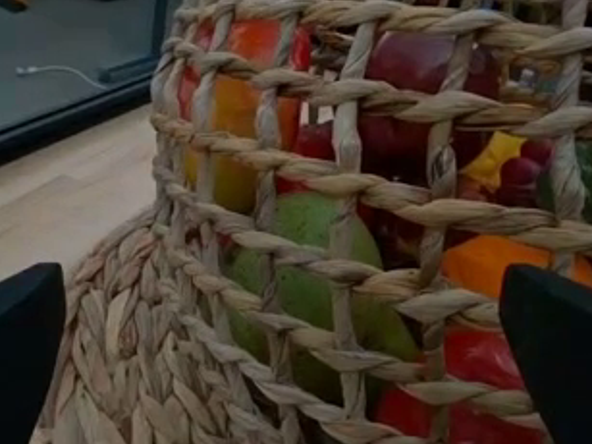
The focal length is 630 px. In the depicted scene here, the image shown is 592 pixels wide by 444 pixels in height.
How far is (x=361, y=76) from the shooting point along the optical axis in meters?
0.17

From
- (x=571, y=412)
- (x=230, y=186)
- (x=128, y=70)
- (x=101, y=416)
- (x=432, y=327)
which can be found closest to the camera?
(x=571, y=412)

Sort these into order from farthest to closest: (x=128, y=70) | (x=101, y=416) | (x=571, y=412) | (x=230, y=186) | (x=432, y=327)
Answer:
(x=128, y=70), (x=101, y=416), (x=230, y=186), (x=432, y=327), (x=571, y=412)

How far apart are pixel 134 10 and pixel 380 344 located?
434.3 centimetres

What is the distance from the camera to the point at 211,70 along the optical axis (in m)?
0.20

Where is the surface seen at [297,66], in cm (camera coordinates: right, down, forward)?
(0.0, -4.7, 18.8)

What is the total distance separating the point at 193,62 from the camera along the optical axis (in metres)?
0.21

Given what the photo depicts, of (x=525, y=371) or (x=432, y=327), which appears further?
(x=432, y=327)

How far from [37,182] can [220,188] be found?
0.28 metres

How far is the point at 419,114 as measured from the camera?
0.16 meters

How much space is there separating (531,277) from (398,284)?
2.38 inches

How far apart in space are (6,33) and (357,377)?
3.69 metres

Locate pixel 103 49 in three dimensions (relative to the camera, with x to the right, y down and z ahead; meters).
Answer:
(-1.079, -0.961, 3.350)

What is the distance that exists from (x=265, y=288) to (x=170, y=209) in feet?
0.23

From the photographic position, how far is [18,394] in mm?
86

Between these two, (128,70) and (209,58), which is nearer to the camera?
(209,58)

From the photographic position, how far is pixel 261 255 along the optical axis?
0.607 ft

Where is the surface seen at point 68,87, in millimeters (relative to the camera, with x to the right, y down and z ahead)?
(-1071, -628, 2812)

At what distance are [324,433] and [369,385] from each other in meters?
0.03

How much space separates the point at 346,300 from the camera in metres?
0.17

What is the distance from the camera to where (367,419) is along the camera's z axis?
0.18 m

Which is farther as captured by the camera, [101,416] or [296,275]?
[101,416]

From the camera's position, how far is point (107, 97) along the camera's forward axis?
0.54m
